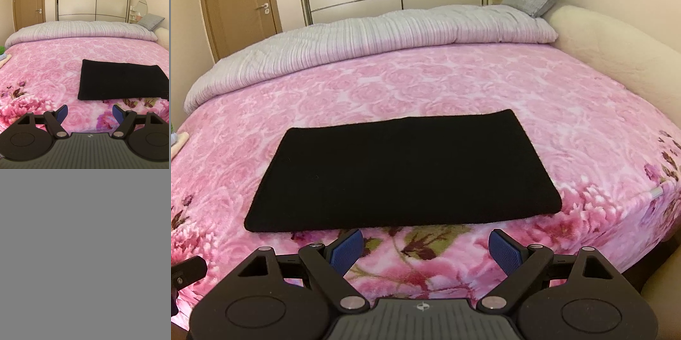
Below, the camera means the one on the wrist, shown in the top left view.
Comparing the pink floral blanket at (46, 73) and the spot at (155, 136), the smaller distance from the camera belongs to the spot at (155, 136).
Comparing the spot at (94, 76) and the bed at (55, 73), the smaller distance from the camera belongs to the spot at (94, 76).
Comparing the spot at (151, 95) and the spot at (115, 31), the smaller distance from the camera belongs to the spot at (151, 95).
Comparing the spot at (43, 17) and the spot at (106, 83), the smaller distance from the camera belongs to the spot at (106, 83).
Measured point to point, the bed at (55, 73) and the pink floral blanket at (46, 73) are 4.9 cm apart.
